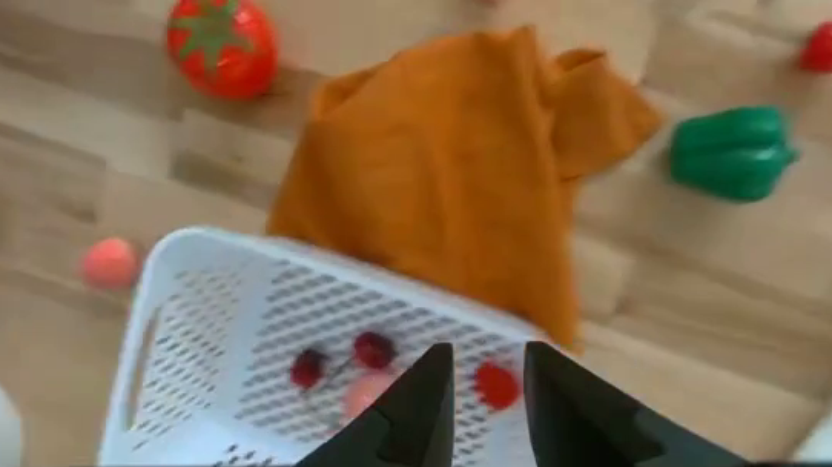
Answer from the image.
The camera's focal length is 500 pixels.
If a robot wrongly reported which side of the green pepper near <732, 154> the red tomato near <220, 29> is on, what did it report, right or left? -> right
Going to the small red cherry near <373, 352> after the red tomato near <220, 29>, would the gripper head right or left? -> right
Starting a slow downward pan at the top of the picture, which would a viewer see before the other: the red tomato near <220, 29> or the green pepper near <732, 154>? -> the red tomato
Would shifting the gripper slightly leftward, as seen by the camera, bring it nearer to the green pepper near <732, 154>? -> no
